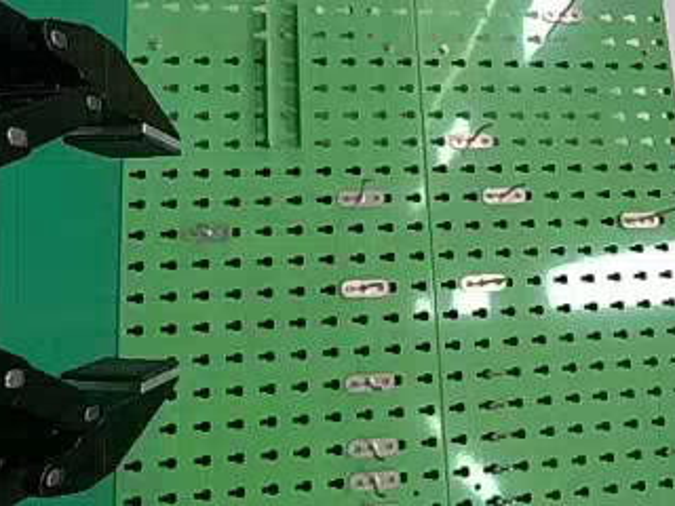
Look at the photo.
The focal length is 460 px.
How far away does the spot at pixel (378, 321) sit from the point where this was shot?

The scene depth at the spot at pixel (378, 321) is 87.8 cm.

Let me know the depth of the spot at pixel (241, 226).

From the lens, the spot at pixel (241, 226) is about 89.8 cm away.

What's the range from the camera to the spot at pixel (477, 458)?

The spot at pixel (477, 458) sits 84.7 cm from the camera.

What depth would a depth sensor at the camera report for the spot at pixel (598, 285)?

Along the camera's viewing axis, the spot at pixel (598, 285) is 89.9 cm out.

